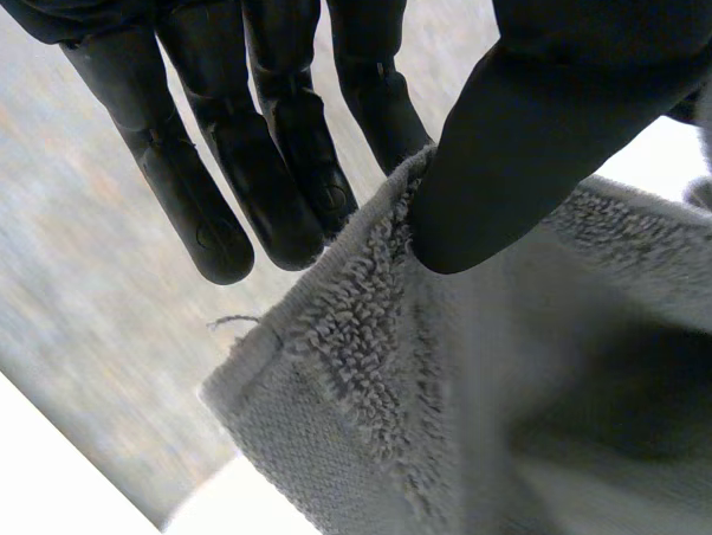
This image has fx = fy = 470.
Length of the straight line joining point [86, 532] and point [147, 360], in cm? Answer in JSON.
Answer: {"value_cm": 22.4}
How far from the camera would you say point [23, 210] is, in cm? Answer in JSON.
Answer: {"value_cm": 62.5}
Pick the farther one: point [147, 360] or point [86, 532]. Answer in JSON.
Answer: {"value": "point [147, 360]"}
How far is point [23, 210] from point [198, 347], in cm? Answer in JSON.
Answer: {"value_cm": 30.3}
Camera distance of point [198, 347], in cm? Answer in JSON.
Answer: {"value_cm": 69.1}
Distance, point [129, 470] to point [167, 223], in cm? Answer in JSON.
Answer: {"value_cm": 37.2}
